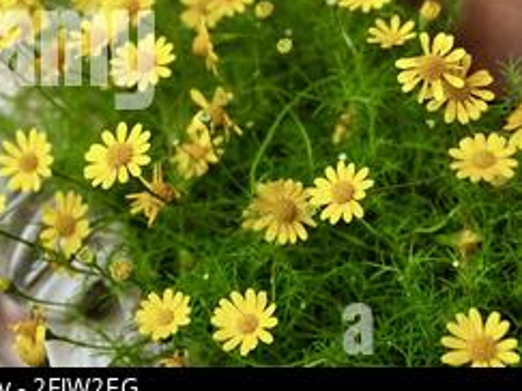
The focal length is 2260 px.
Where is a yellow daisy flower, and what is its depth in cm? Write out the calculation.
Position in the image: (280, 213)
Edges: (252, 203), (312, 224)
Apparent size = sqrt((312 - 252)^2 + (224 - 203)^2) = 64 px
Physical size: about 2.0 cm
Distance from the camera = focal length * physical size / apparent size = 2260 * 2.0 / 64 = 70.6 cm
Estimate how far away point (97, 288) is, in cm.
76.8
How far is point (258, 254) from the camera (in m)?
0.729
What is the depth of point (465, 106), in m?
0.709
